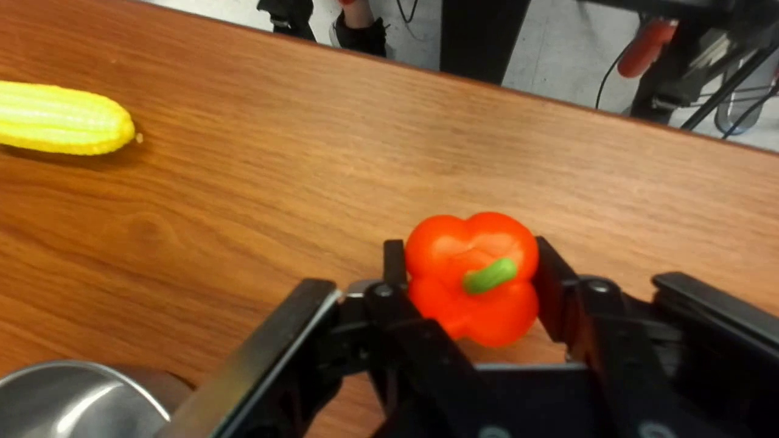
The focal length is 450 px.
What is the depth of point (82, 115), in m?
0.226
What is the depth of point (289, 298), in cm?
11.9
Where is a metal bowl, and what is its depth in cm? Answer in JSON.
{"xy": [69, 399], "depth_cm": 21.4}
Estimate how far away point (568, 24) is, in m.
1.045
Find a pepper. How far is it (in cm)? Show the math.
Position in the image: (471, 256)
Opposite edges: (472, 216), (472, 339)
Size in the image = 339 - 216 = 123 px
Real size ≈ 4.3 cm
Depth = focal length * real size / size in the image = 450 * 4.3 / 123 = 15.7 cm
